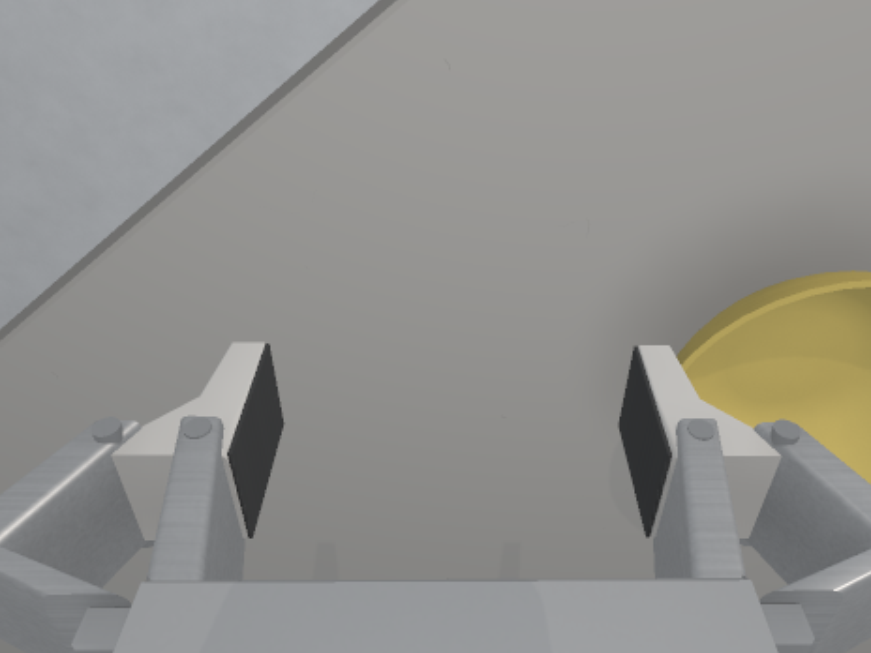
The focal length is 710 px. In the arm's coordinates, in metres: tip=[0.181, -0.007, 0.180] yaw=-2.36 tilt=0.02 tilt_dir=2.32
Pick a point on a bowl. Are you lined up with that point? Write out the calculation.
Bowl: pixel (856, 368)
Where the gripper would land: (455, 139)
Offset right in the image ≈ 0.177 m
Offset up in the image ≈ -0.104 m
Image right, in the arm's axes = (cos(yaw), sin(yaw)) = (cos(-2.36), sin(-2.36)) = (-0.710, -0.704)
Image up, in the arm's axes = (-sin(yaw), cos(yaw)) = (0.704, -0.710)
Move = offset right × image right + offset up × image up = 0.177 × (-0.710, -0.704) + (-0.104) × (0.704, -0.710) = (-0.199, -0.051) m
New position = tip + move = (0.181, -0.007) + (-0.199, -0.051) = (-0.018, -0.058) m
Length of the move = √((-0.199)² + (-0.051)²) = 0.205 m
Lined up (within 0.02 m)? 0.205 ≥ 0.02, so no
